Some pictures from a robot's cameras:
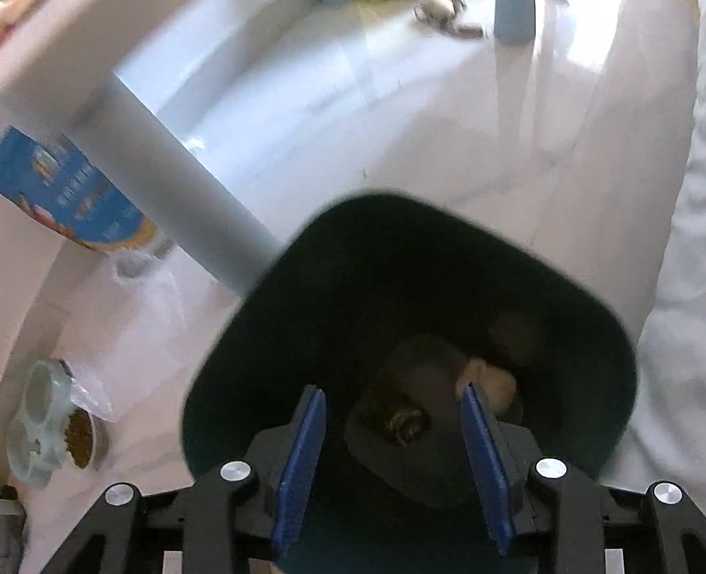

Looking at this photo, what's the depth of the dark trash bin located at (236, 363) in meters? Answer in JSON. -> {"result_m": 0.250}
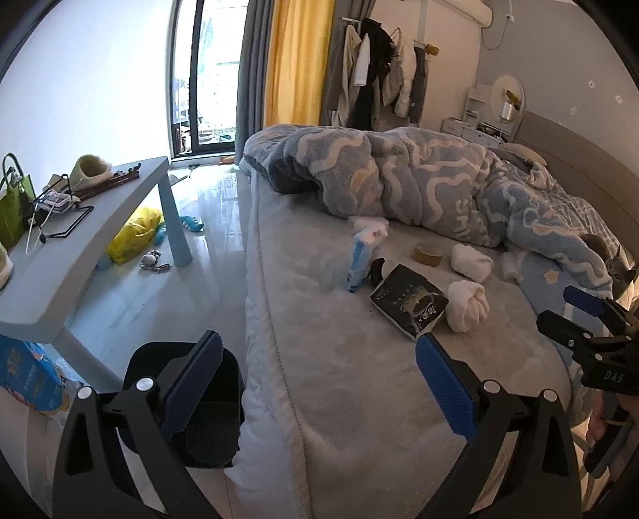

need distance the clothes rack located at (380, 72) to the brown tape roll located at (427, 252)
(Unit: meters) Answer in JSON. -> {"result_m": 1.767}
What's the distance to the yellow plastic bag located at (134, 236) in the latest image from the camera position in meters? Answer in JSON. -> {"result_m": 0.899}
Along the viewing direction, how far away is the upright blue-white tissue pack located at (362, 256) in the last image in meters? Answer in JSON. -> {"result_m": 0.250}
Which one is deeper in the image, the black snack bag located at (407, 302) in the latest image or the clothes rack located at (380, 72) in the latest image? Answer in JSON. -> {"result": "clothes rack"}
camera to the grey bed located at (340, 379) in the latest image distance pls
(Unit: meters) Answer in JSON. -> {"result_m": 0.200}
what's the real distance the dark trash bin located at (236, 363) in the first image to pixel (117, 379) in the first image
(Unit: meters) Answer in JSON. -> {"result_m": 0.479}
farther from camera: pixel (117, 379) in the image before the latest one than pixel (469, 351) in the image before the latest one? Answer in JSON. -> {"result": true}
